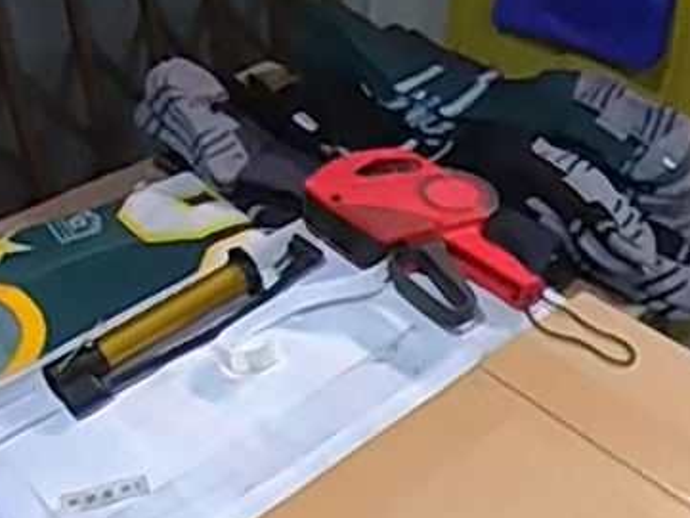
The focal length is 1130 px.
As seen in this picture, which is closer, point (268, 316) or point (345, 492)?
point (345, 492)

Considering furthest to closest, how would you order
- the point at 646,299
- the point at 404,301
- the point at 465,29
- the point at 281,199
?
the point at 465,29
the point at 281,199
the point at 646,299
the point at 404,301

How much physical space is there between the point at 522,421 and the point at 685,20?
985 millimetres

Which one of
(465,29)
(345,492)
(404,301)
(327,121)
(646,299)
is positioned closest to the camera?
(345,492)

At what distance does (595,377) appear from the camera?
2.761 ft

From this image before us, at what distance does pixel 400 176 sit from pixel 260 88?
1.487 feet

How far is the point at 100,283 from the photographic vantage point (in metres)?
1.115

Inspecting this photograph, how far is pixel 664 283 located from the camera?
1091mm

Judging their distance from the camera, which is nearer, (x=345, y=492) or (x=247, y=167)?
(x=345, y=492)

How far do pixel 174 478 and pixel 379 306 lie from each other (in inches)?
9.17

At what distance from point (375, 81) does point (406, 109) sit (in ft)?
0.187

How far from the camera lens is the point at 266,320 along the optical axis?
91.7 cm

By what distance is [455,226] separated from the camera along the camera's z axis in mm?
970

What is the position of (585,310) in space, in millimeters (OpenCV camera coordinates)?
(191, 41, 898)

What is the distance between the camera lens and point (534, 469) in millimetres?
760

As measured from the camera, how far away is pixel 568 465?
2.498ft

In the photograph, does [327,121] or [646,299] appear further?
[327,121]

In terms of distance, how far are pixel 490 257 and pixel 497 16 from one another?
2.882 ft

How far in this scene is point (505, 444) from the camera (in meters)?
0.786

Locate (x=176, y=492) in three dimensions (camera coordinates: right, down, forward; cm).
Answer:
(-11.7, 16.3, 78.9)

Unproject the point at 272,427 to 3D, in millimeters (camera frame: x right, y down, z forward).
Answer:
(-54, 125, 838)

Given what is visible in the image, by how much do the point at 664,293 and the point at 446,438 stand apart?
1.288ft

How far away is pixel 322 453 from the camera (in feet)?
2.668
